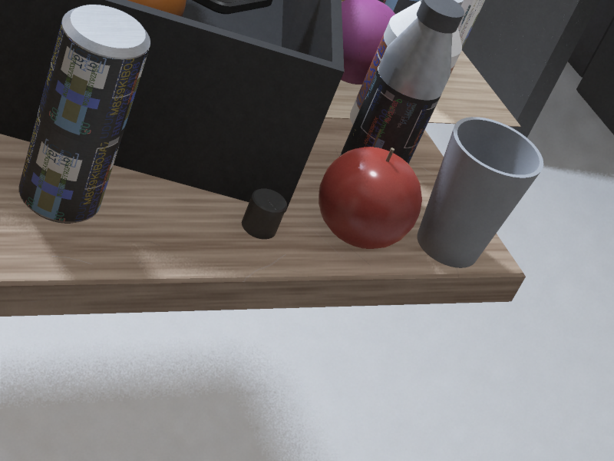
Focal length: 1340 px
<question>From the camera, how far is the cylinder at pixel <264, 213> (cm)? Leave out the unit.</question>
<answer>88.6</answer>
<question>From the camera, how far is the bottle at pixel <408, 82> (cm)? Leave out the unit.</question>
<answer>92.0</answer>
<question>From the camera, how far is the can at pixel <83, 112> (cm)? Leave out the unit.</question>
<answer>78.8</answer>
<question>From the camera, how far is the spot at pixel <332, 113> (cm)? Leave out the unit.</question>
<answer>105.6</answer>
<question>From the camera, how far is the cup at pixel <476, 189> (cm)? Leave out the unit.</question>
<answer>90.1</answer>
<question>From the camera, how far is the spot at pixel <543, 411> (cm)? Leave out the unit.</question>
<answer>212.6</answer>
